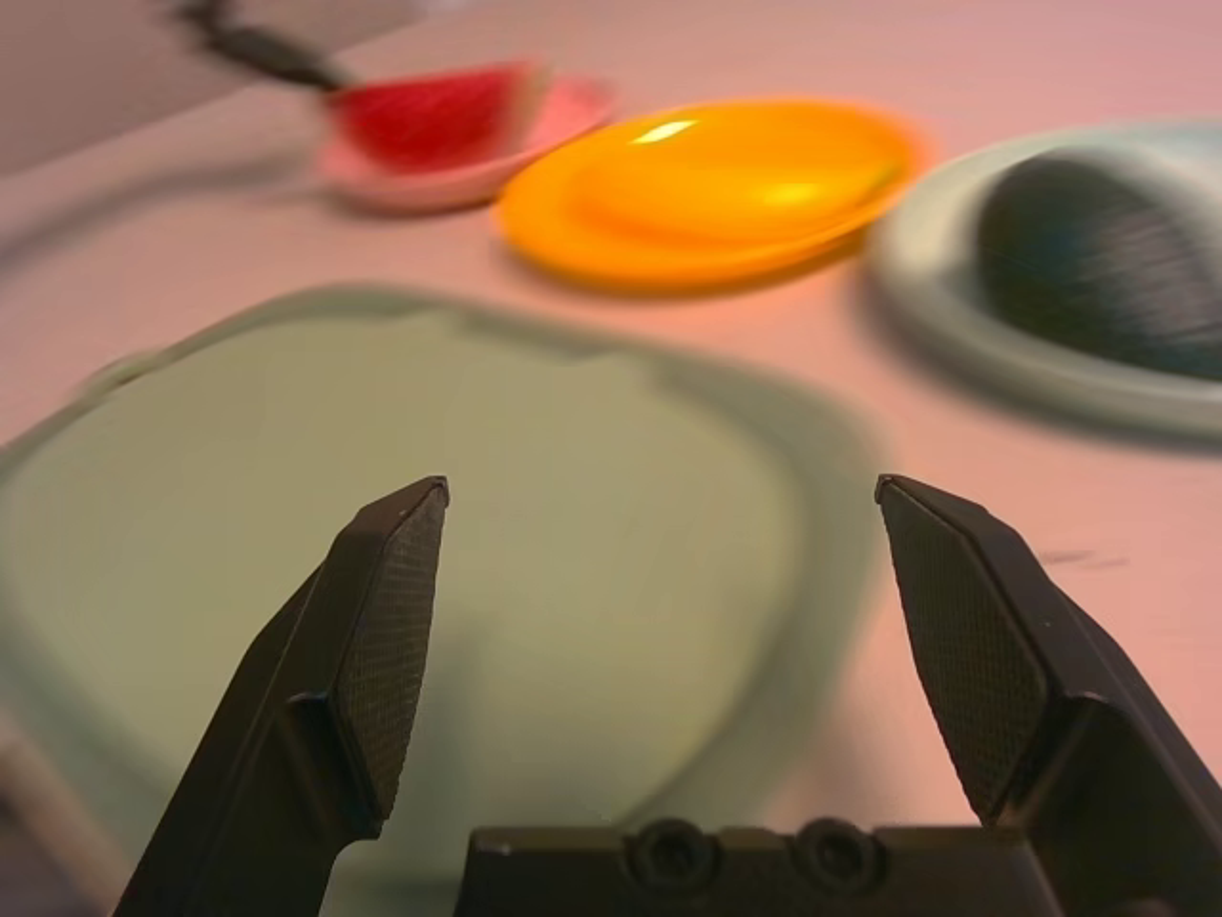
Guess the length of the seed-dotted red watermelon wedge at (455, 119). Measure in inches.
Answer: ~4.5 in
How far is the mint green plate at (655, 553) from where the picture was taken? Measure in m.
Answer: ~0.210 m
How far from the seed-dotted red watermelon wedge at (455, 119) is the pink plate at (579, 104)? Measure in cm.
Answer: ~8.6 cm
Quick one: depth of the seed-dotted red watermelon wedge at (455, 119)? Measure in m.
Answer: ~0.419 m
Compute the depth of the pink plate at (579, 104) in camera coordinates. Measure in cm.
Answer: ~46.2 cm
